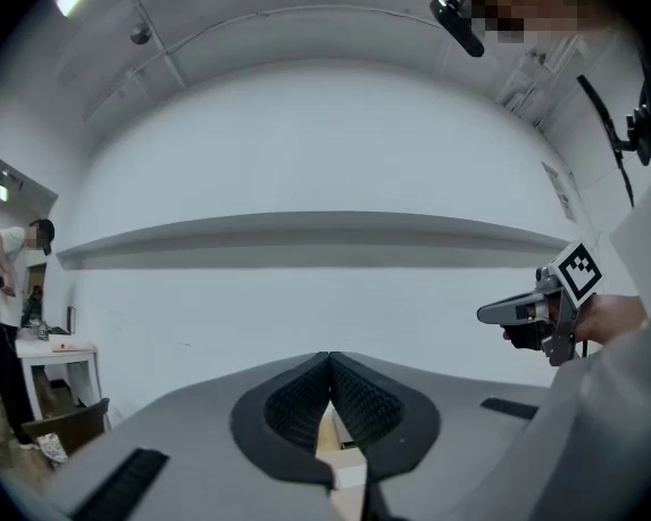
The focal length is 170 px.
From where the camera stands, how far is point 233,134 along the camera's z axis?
26.76 inches

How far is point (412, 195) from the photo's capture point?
577 mm

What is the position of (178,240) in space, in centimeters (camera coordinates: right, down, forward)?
(-72.7, -10.8, 70.8)

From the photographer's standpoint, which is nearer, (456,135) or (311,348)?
(311,348)

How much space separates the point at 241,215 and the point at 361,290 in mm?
524

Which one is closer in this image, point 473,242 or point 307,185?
point 307,185

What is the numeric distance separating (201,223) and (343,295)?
62.6 centimetres

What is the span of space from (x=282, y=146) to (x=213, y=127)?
0.491m

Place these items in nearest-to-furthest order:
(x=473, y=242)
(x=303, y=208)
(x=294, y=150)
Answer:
(x=303, y=208), (x=294, y=150), (x=473, y=242)

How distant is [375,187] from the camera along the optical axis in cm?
58.3

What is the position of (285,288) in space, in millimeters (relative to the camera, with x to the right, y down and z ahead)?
(-156, 109, 658)

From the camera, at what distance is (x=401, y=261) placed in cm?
69.2

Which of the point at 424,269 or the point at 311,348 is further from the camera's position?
the point at 424,269

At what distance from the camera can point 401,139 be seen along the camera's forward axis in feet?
2.170

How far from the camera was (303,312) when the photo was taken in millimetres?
634

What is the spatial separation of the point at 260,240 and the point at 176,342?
2.022 feet

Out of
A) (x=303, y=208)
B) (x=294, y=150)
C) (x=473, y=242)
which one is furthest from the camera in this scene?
(x=473, y=242)

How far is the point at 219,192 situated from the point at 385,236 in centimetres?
69.4

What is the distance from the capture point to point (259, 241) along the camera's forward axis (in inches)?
27.91

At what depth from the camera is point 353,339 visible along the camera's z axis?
607mm

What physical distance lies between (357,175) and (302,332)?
2.031 feet

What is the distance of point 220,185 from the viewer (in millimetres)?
594

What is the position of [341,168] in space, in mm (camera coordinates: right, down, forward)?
(58, -343, 604)
